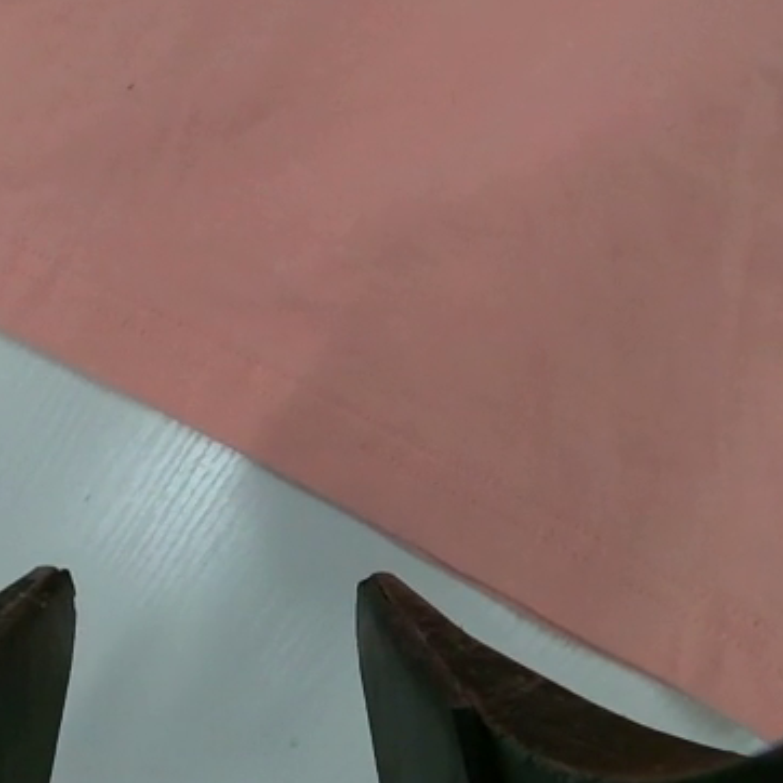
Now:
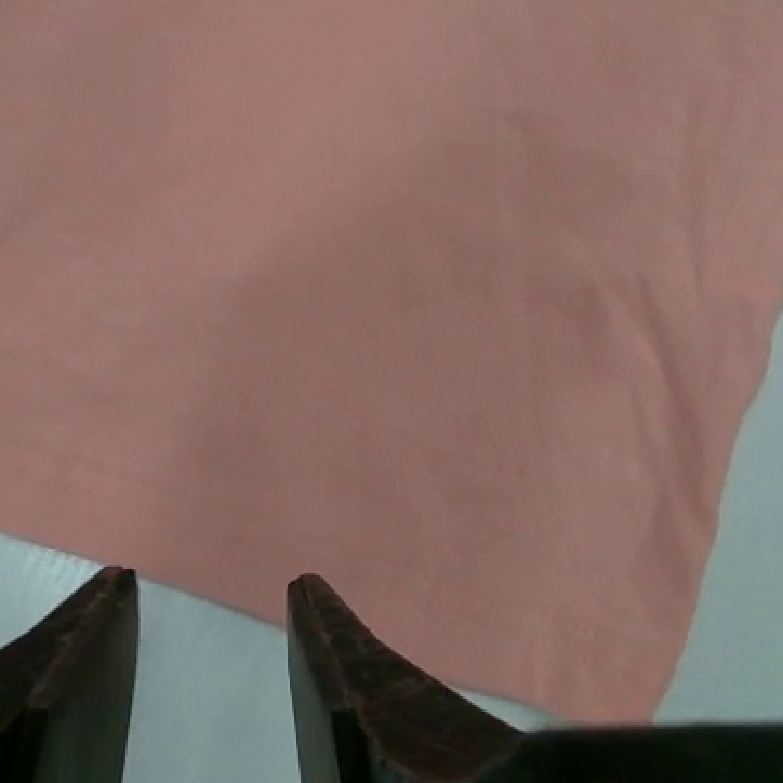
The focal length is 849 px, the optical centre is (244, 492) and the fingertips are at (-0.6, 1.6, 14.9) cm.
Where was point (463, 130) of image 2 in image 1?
[713, 82]
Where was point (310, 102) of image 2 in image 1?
[559, 39]
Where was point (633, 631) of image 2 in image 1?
out of view
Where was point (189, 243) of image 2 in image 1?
[409, 164]
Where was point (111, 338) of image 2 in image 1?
[315, 246]
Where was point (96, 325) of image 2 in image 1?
[303, 232]
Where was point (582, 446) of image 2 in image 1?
[779, 425]
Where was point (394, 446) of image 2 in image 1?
[578, 396]
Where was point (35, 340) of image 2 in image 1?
[242, 239]
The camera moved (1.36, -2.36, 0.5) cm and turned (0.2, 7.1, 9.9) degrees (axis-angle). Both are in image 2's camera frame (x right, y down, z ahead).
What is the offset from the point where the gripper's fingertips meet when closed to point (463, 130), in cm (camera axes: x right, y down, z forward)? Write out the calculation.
Match in image 1: (713, 82)
Lens distortion: small
With the camera's turn undone = (713, 82) rotated by (-0.2, -7.1, -9.9) degrees = (513, 45)
Shift in y = 45 - 130 = -85 px
Pixels from centre = 45 - 492 = -447 px
Depth = (focal length * move down - pixels from centre * move ahead) / shift = (849 * (-2.36) - (-447) * 0.5) / (-85) = (-2003.64 - (-223.5)) / (-85) = -1780.14 / (-85) = 20.9 cm
Right of the camera = (x - centre x) * depth / focal length = (463 - 244) * 20.9 / 849 = 5.4 cm
Down from the camera = (y - centre y) * depth / focal length = (130 - 492) * 20.9 / 849 = -8.9 cm
From the fingertips = (right, down, depth) - fingertips = (5.4, -8.9, 20.9) - (-0.6, 1.6, 14.9) = (6.0, -10.5, 6.0) cm
Would closing now pinch that exact spot? no
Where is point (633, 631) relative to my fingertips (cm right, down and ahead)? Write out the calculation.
Match in image 1: out of view, so can't triangulate
Estimated depth ~ 22.1 cm
Right of the camera = (x - centre x) * depth / focal length = (633 - 244) * 22.1 / 849 = 10.1 cm
Down from the camera = (y - centre y) * depth / focal length = (631 - 492) * 22.1 / 849 = 3.6 cm
From the fingertips = (right, down, depth) - fingertips = (10.1, 3.6, 22.1) - (-0.6, 1.6, 14.9) = (10.7, 2.0, 7.2) cm
Would closing now pinch that exact spot? no
